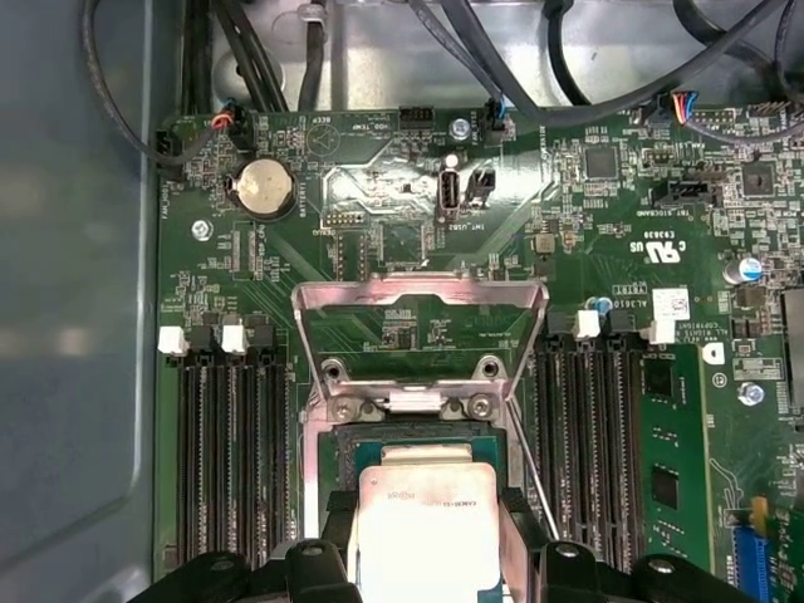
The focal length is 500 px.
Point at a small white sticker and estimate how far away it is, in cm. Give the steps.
Location: (671, 302)
Endpoints: (653, 304), (689, 304)
Span in the image = 689 - 653 = 36 px
Real span ≈ 1.3 cm
Depth = focal length × real span / span in the image = 500 × 1.3 / 36 = 18.1 cm
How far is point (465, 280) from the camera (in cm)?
17.8
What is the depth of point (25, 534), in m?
0.117
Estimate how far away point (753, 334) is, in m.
0.176
